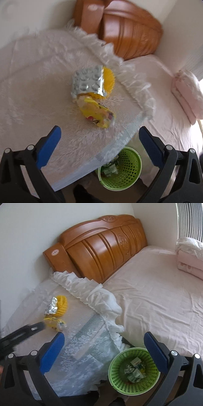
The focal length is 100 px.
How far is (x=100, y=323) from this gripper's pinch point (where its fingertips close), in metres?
0.181

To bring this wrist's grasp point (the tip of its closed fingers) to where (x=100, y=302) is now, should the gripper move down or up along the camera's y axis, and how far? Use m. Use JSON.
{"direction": "up", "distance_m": 0.047}

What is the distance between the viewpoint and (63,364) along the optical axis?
25.0 cm

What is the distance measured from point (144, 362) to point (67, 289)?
0.648m

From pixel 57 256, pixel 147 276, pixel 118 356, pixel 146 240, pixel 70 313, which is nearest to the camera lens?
pixel 70 313

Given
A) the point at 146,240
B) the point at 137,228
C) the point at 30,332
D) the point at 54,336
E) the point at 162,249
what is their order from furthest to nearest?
the point at 146,240
the point at 162,249
the point at 137,228
the point at 54,336
the point at 30,332

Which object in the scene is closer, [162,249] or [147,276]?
[147,276]

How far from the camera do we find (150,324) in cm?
52.3

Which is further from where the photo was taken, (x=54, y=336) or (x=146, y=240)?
(x=146, y=240)

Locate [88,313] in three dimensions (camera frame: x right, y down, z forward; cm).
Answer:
(-4.1, 3.0, 30.4)

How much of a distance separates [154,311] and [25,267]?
3.119 feet

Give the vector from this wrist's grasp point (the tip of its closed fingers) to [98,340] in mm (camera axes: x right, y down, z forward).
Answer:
(-16, 87, 194)

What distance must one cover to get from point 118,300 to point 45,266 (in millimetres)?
621

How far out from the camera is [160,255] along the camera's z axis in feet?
3.213

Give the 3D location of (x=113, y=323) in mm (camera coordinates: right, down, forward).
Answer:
(45, 71, 352)

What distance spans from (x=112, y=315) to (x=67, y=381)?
13.17 inches

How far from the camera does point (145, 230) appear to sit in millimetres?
1107

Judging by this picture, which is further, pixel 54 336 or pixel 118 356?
pixel 118 356

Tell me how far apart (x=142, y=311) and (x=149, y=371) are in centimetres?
40.1

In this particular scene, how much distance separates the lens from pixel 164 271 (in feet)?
2.572

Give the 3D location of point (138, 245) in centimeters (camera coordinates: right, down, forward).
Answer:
(51.0, -81.6, 108.3)

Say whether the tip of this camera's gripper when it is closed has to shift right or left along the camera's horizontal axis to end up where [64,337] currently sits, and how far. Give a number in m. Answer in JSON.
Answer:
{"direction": "left", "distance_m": 0.116}

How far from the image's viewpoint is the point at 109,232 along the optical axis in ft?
2.439

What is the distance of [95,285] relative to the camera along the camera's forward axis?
353 millimetres

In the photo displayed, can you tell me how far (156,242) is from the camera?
3.779 ft

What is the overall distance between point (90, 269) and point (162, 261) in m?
0.854

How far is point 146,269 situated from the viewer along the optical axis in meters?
0.850
